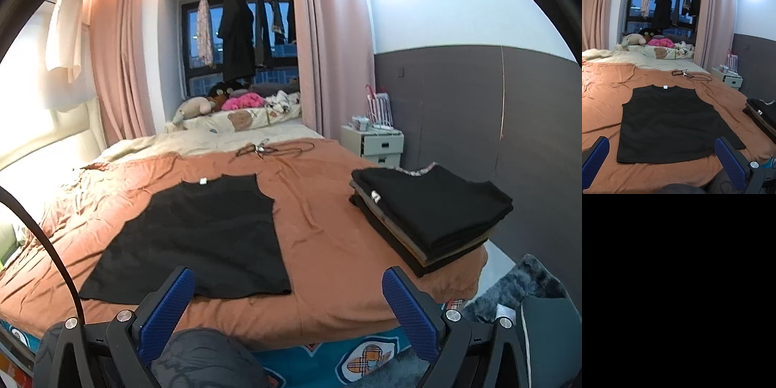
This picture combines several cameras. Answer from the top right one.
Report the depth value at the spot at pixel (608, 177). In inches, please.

9.8 in

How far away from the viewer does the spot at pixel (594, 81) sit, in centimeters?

72.9 cm

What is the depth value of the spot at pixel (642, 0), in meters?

1.532 m

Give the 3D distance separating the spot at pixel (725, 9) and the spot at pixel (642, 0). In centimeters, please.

133.7 cm

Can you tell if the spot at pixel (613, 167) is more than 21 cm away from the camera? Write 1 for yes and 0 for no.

1

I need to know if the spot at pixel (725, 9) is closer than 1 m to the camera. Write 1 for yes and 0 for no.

0

